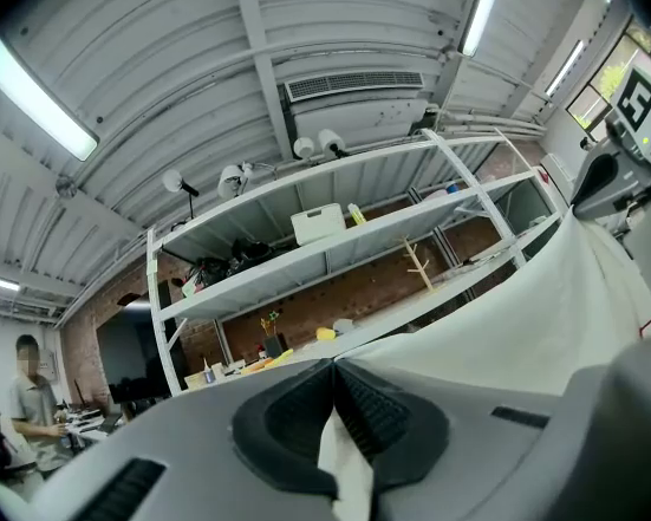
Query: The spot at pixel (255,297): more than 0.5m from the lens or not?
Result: yes
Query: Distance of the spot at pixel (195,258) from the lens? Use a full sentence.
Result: The spot at pixel (195,258) lies at roughly 1.135m from the camera.
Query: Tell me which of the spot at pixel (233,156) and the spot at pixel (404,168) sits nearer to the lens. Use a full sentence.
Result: The spot at pixel (233,156) and the spot at pixel (404,168) differ in depth, and the closer of them is the spot at pixel (404,168).
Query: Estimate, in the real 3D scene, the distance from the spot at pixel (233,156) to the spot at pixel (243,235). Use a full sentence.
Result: The distance separating the spot at pixel (233,156) and the spot at pixel (243,235) is roughly 1.013m.
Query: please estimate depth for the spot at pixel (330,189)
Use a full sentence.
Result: The z-distance from the camera to the spot at pixel (330,189) is 1.109m.
